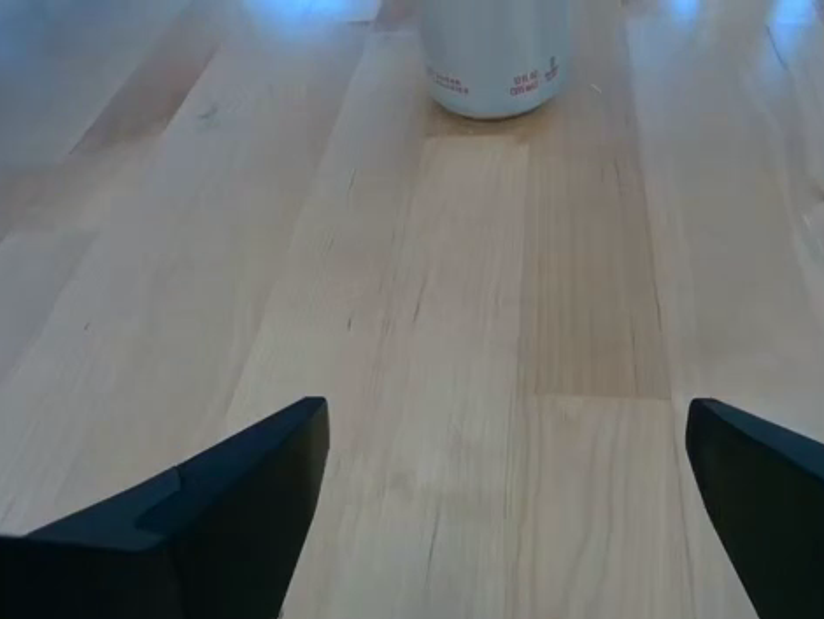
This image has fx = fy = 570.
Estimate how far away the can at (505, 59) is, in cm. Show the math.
Physical span: about 6.2 cm
Endpoints: (425, 59), (565, 59)
Span in pixels = 565 - 425 = 140 px
Depth = focal length * physical span / span in pixels = 570 * 6.2 / 140 = 25.2 cm
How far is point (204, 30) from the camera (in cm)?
34.9
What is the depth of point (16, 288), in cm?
23.2
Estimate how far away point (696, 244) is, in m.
0.20
